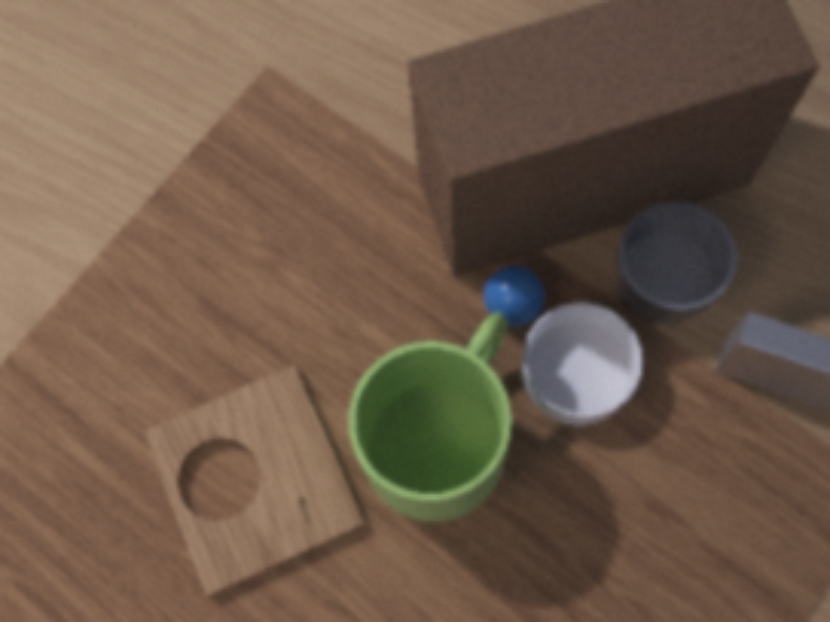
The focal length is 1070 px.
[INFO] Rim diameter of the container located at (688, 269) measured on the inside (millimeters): 62
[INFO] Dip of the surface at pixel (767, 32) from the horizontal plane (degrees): 0
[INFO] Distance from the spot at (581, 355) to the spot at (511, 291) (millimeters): 61
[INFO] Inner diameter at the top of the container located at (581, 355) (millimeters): 65
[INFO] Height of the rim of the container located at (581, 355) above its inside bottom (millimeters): 26
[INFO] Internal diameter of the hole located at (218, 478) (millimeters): 48
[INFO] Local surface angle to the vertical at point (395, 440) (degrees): 90
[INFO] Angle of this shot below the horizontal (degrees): 71
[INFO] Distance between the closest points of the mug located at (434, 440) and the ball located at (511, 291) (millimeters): 12
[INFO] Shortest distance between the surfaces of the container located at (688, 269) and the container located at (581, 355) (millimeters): 15
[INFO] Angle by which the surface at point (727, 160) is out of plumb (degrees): 0
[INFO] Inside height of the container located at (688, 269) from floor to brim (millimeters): 35
